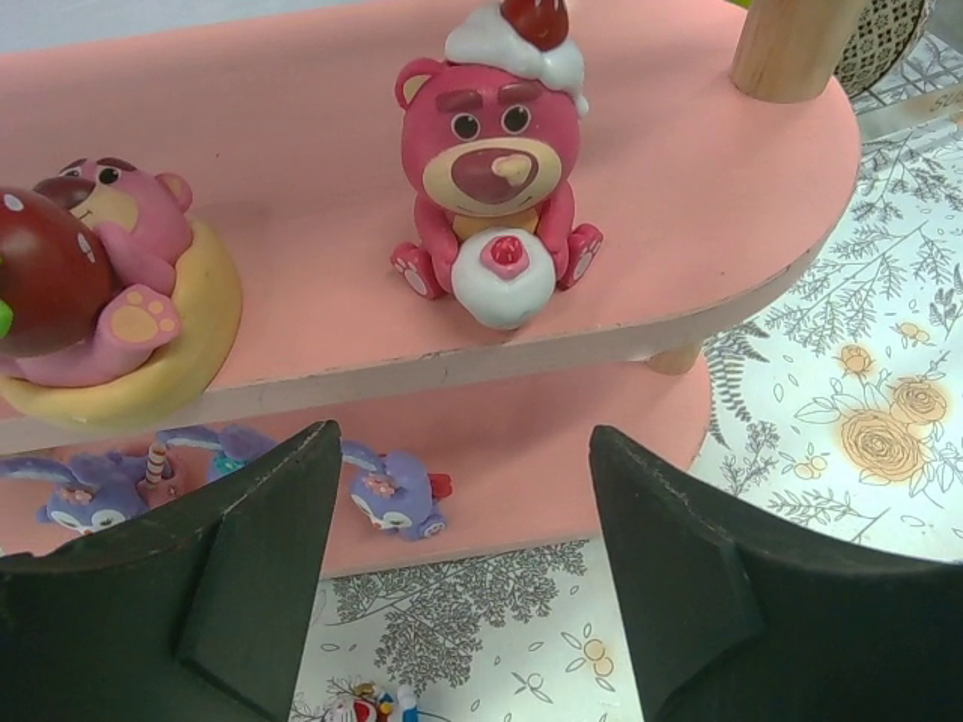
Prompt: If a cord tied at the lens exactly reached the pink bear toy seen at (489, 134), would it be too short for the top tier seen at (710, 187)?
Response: Yes

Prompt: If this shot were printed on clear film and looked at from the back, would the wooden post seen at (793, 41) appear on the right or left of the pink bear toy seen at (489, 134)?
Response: Left

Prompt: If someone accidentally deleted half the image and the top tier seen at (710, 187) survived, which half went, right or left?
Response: Left

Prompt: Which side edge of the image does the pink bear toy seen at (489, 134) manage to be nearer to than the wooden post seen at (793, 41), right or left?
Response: Left

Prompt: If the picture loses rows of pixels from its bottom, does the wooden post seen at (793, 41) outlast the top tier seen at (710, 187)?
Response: Yes

